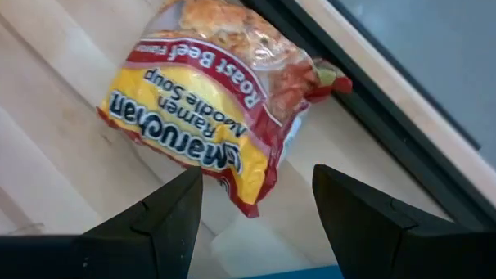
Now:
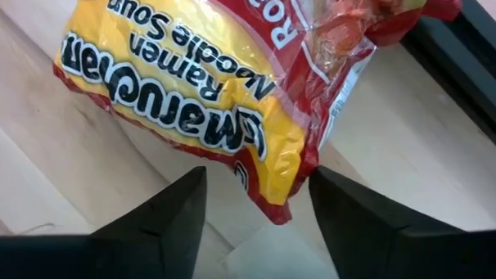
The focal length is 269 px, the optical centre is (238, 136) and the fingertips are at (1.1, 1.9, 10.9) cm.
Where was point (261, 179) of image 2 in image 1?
[239, 187]
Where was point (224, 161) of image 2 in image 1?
[214, 176]
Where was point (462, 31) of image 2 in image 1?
[362, 92]
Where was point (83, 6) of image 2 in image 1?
[124, 74]
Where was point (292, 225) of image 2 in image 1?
[260, 219]
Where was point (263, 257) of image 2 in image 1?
[238, 242]
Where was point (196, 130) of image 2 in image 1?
[198, 155]
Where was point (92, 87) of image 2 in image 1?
[128, 126]
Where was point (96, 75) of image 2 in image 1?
[132, 119]
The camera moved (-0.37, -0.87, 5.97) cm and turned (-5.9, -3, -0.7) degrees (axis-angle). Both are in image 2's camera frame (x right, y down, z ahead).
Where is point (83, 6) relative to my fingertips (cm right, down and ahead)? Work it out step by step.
In image 1: (124, 74)
Lens distortion: small
Corrected for the turn = (124, 74) rotated by (5.9, 3, 0.7) degrees = (138, 44)
Disparity in x = 138 - 83 = 55 px
Pixels from centre = 138 - 238 = -100 px
Depth = (focal length * move right - pixels from centre * move ahead) / disparity = (269 * (-0.37) - (-100) * 5.97) / 55 = (-99.53 - (-597)) / 55 = 497.47 / 55 = 9.0 cm
Right of the camera = (x - centre x) * depth / focal length = (83 - 238) * 9.0 / 269 = -5.2 cm
Down from the camera = (y - centre y) * depth / focal length = (6 - 136) * 9.0 / 269 = -4.3 cm
From the fingertips = (right, down, depth) - fingertips = (-5.2, -4.3, 9.0) - (1.1, 1.9, 10.9) = (-6.3, -6.2, -1.9) cm
Is that point where the fingertips would close? no
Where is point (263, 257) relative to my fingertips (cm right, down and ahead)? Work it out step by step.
In image 1: (238, 242)
Lens distortion: small
Corrected for the turn = (238, 242) rotated by (5.9, 3, 0.7) degrees = (251, 211)
Disparity in y = 211 - 257 = -46 px
Pixels from centre = 211 - 136 = 75 px
Depth = (focal length * move down - pixels from centre * move ahead) / disparity = (269 * (-0.87) - 75 * 5.97) / (-46) = (-234.03 - 447.75) / (-46) = -681.78 / (-46) = 14.8 cm
Right of the camera = (x - centre x) * depth / focal length = (263 - 238) * 14.8 / 269 = 1.4 cm
Down from the camera = (y - centre y) * depth / focal length = (257 - 136) * 14.8 / 269 = 6.7 cm
From the fingertips = (right, down, depth) - fingertips = (1.4, 6.7, 14.8) - (1.1, 1.9, 10.9) = (0.3, 4.8, 3.9) cm
Is that point where the fingertips would close? no
